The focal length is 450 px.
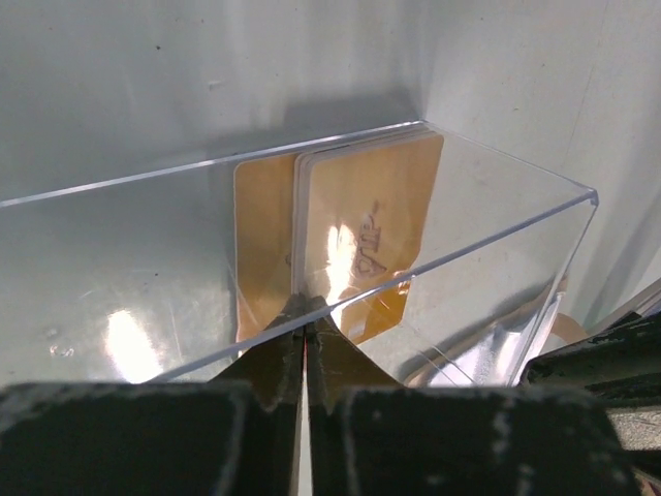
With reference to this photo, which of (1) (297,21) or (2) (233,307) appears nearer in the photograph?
(1) (297,21)

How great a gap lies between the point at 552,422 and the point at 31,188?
4.10 inches

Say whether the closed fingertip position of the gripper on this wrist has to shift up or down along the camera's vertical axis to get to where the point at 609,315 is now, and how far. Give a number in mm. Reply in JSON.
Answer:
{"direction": "down", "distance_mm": 51}

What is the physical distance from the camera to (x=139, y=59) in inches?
3.66

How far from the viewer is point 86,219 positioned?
10.3 centimetres

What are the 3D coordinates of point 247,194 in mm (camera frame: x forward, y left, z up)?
(127, 24, 15)

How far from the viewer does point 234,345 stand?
0.482 feet

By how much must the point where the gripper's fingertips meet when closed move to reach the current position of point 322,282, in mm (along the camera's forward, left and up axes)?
(17, -5, 6)

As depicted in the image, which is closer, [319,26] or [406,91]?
[319,26]

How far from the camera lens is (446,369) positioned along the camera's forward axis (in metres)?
0.280

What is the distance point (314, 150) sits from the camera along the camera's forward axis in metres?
0.133

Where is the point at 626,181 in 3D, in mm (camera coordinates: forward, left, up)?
(300, -195, 44)

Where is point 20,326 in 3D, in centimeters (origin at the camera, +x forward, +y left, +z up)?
(10.7, 7.8, -2.0)

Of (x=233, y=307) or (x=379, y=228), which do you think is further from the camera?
(x=379, y=228)

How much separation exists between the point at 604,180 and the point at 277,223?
232 mm

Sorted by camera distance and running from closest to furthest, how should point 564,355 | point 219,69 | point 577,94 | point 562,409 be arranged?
point 562,409 → point 219,69 → point 564,355 → point 577,94

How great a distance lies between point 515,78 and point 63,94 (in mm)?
156

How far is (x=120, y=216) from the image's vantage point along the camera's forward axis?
108 mm

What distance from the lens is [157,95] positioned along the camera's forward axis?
3.90 inches

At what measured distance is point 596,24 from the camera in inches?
7.37

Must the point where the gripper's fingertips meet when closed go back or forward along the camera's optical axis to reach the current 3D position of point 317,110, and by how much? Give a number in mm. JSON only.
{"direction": "back", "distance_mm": 22}

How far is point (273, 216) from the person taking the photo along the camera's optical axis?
5.44 inches

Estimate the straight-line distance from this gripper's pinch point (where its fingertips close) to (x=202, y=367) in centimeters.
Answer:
4.2

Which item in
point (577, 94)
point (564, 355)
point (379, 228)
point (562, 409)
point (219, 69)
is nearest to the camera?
point (562, 409)

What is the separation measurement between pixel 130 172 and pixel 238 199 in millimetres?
31
